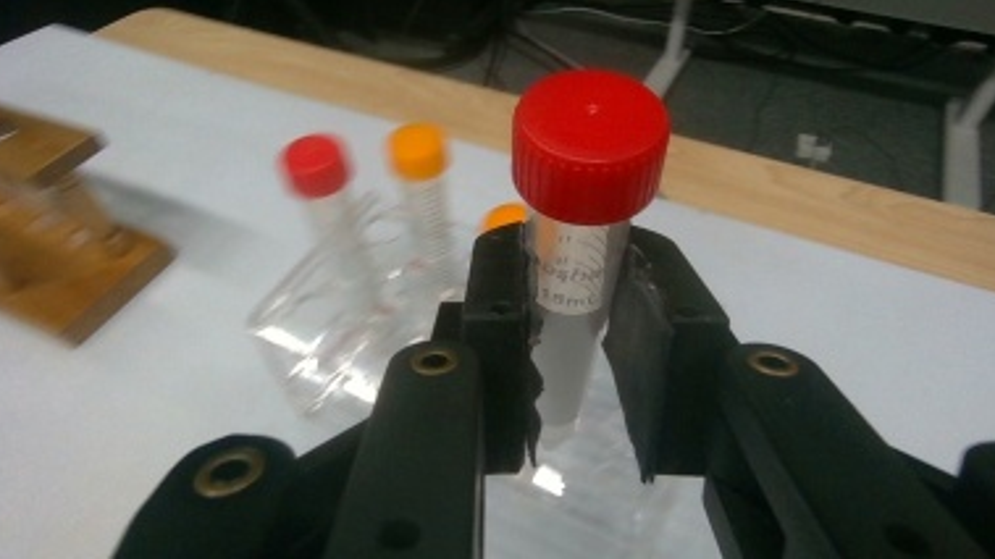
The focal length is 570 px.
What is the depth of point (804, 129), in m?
1.44
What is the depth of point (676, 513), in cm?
22.5
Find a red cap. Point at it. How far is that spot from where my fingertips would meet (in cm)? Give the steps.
Where the fingertips would meet: at (559, 276), depth ≈ 11.2 cm
Red cap: at (316, 158), depth ≈ 17.9 cm
Forward = object depth − fingertip depth = 17.9 − 11.2 = 6.7 cm
Right of the fingertips ≈ -7.1 cm
Down from the fingertips ≈ -3.3 cm
Distance = √(forward² + right² + down²) = √(6.7² + (-7.1)² + (-3.3)²) = 10.3 cm
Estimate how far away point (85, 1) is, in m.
1.11
